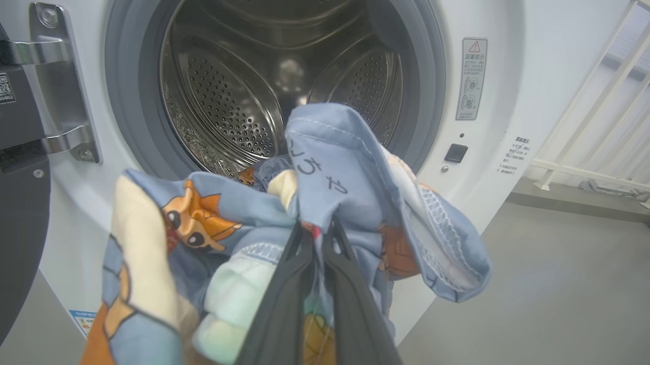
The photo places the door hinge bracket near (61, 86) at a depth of 208 mm.
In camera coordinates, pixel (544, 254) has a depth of 934 mm.
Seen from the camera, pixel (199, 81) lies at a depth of 539 mm.
